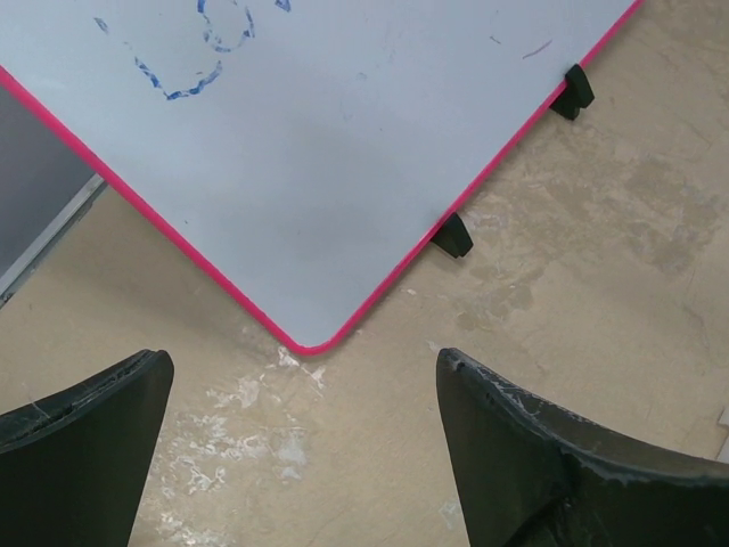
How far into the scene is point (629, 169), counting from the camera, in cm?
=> 39.1
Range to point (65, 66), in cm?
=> 20.0
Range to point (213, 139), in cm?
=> 24.4
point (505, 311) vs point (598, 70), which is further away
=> point (598, 70)
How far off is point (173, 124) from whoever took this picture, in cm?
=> 23.1
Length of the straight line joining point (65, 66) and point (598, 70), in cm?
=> 39.3
